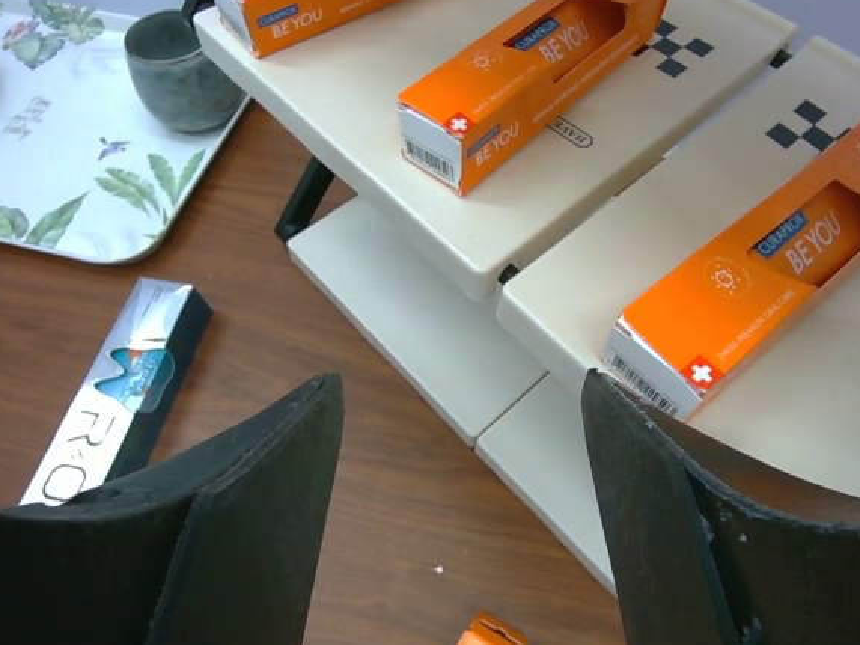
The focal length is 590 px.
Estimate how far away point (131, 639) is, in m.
0.06
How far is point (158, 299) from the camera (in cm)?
45.0
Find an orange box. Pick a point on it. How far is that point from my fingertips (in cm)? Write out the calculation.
Where the fingertips would meet: pixel (461, 385), depth ≈ 14.9 cm
Orange box: pixel (479, 107), depth ≈ 23.6 cm
Forward = object depth − fingertip depth = 23.6 − 14.9 = 8.7 cm
Right of the fingertips ≈ 0.6 cm
Down from the fingertips ≈ -10.0 cm
Straight-line distance = √(forward² + right² + down²) = √(8.7² + 0.6² + (-10.0)²) = 13.3 cm
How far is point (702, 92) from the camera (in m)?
0.29
